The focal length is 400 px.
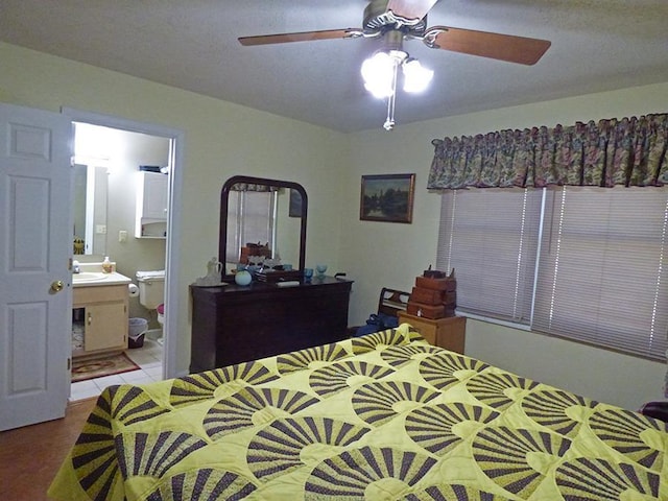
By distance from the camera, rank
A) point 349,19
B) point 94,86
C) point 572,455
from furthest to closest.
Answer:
point 94,86, point 349,19, point 572,455

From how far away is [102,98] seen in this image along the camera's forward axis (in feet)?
8.91

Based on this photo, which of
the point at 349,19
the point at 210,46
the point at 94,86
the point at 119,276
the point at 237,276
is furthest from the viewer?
the point at 119,276

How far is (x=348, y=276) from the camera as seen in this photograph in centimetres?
428

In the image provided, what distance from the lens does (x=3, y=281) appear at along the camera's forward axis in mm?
2385

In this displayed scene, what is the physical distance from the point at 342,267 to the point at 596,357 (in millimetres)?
2411

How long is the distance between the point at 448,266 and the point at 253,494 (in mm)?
2746

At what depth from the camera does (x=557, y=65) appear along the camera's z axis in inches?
87.7

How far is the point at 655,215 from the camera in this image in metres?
2.45

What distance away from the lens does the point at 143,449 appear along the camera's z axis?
1.21 metres

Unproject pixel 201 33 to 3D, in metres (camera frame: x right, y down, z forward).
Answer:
(-0.68, -1.11, 2.06)

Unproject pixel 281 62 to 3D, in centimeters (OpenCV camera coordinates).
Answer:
(-31, -111, 237)

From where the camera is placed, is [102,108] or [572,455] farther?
[102,108]

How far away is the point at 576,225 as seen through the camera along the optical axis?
277cm

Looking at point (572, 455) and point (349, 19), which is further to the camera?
point (349, 19)

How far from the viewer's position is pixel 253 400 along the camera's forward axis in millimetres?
1571

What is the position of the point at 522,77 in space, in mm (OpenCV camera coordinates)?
(1147, -1052, 2445)

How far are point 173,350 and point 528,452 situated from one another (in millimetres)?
2671

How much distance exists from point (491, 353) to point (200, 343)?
231 centimetres

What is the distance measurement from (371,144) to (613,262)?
2.35 meters

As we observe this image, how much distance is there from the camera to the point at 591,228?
8.86ft

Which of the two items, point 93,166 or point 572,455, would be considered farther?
point 93,166

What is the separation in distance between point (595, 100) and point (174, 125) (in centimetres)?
298
